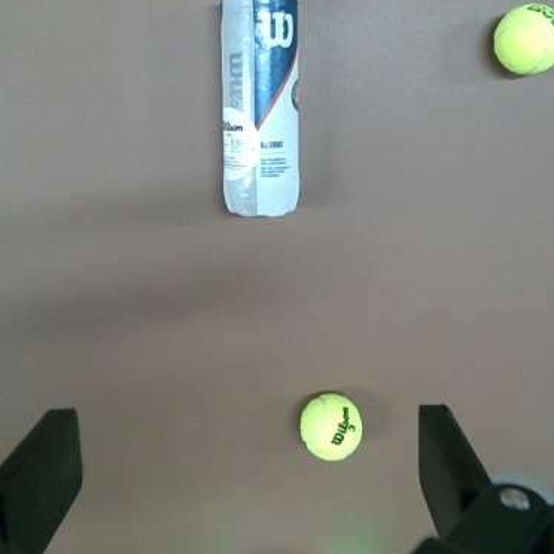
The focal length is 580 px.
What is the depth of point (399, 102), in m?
0.596
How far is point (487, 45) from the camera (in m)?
0.585
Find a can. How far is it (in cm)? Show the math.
Position in the image: (261, 103)
Endpoints: (223, 103), (297, 102)
Apparent size = sqrt((297 - 223)^2 + (103 - 102)^2) = 74 px
Real size: about 7.0 cm
Depth = focal length * real size / apparent size = 580 * 7.0 / 74 = 54.9 cm
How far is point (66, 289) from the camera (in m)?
0.630
